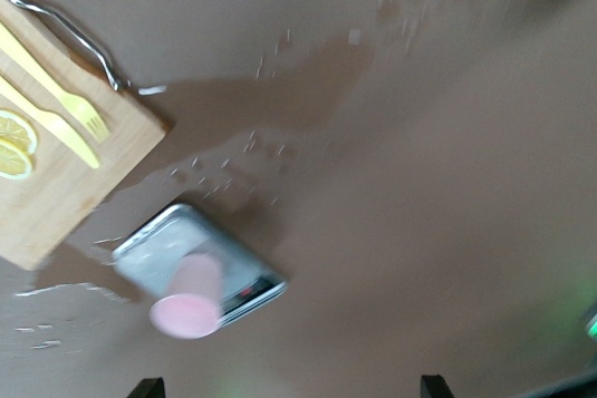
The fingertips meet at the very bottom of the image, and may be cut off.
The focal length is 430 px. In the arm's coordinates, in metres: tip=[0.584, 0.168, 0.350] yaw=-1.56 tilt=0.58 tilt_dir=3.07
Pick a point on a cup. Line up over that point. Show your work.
Cup: pixel (186, 300)
Going straight down, the gripper lands at: (325, 61)
Offset right in the image ≈ -0.152 m
Offset up in the image ≈ -0.223 m
Image right, in the arm's axes = (cos(yaw), sin(yaw)) = (cos(-1.56), sin(-1.56)) = (0.011, -1.000)
Image up, in the arm's axes = (-sin(yaw), cos(yaw)) = (1.000, 0.011)
Move = offset right × image right + offset up × image up = -0.152 × (0.011, -1.000) + (-0.223) × (1.000, 0.011) = (-0.225, 0.150) m
Goal = tip + move = (0.584, 0.168) + (-0.225, 0.150) = (0.359, 0.318) m
Length of the move = √((-0.225)² + 0.150²) = 0.270 m
Lined up before the move (within 0.02 m)? 0.270 ≥ 0.02, so no
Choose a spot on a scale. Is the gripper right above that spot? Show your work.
Scale: pixel (153, 249)
Going straight down, the gripper lands at: (325, 61)
Offset right in the image ≈ -0.219 m
Offset up in the image ≈ -0.224 m
Image right, in the arm's axes = (cos(yaw), sin(yaw)) = (cos(-1.56), sin(-1.56)) = (0.011, -1.000)
Image up, in the arm's axes = (-sin(yaw), cos(yaw)) = (1.000, 0.011)
Move = offset right × image right + offset up × image up = -0.219 × (0.011, -1.000) + (-0.224) × (1.000, 0.011) = (-0.226, 0.217) m
Goal = tip + move = (0.584, 0.168) + (-0.226, 0.217) = (0.358, 0.385) m
Length of the move = √((-0.226)² + 0.217²) = 0.313 m
Lined up (within 0.02 m)? 0.313 ≥ 0.02, so no
